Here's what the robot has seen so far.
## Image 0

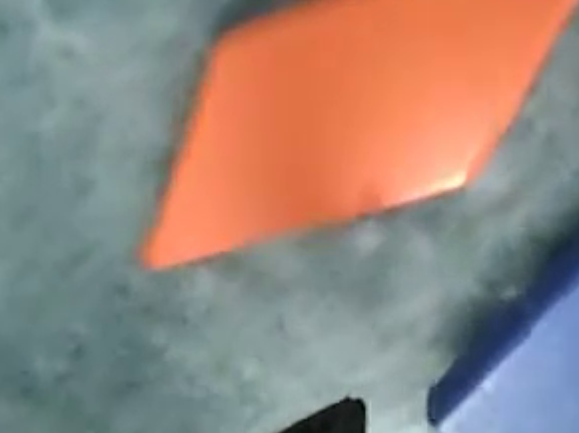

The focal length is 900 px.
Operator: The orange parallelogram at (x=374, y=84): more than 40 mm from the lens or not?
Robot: yes
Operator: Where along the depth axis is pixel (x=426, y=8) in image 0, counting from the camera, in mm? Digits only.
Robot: 97
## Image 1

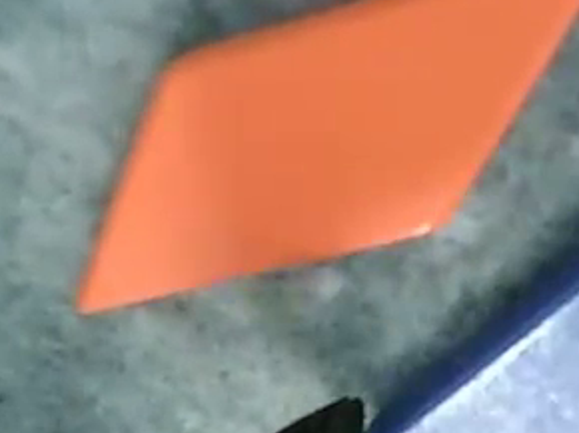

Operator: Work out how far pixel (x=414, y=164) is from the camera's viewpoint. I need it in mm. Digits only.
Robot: 95
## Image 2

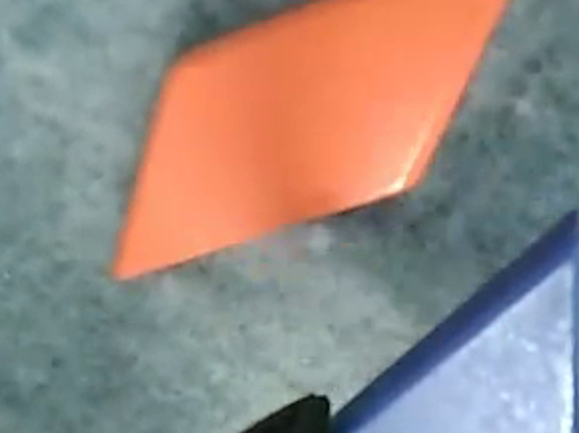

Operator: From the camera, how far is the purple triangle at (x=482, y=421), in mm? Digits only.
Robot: 108
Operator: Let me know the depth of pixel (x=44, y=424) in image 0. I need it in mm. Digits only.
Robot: 157
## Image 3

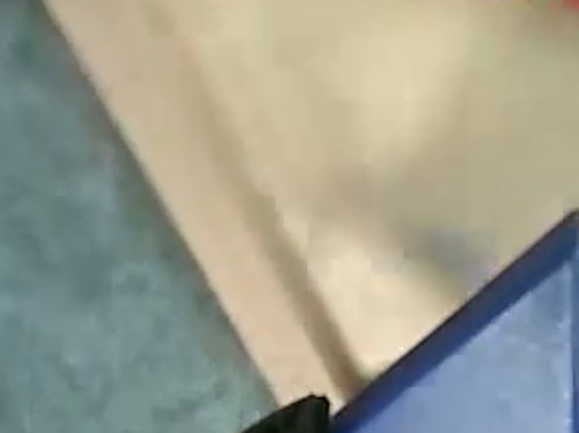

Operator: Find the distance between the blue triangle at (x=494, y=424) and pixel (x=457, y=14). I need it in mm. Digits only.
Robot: 61
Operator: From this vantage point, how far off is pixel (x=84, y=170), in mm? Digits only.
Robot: 150
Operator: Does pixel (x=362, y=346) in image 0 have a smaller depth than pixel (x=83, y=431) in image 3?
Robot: yes
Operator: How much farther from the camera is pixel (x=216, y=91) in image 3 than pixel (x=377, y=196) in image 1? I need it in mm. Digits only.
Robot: 44
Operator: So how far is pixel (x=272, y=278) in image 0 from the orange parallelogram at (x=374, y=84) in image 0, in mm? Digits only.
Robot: 39
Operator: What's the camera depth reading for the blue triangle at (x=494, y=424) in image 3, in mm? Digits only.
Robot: 108
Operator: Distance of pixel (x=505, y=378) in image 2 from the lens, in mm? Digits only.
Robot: 105
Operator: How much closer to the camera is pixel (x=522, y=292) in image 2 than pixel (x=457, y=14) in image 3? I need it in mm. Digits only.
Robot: 32
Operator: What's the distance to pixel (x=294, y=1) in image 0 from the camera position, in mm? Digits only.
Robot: 110
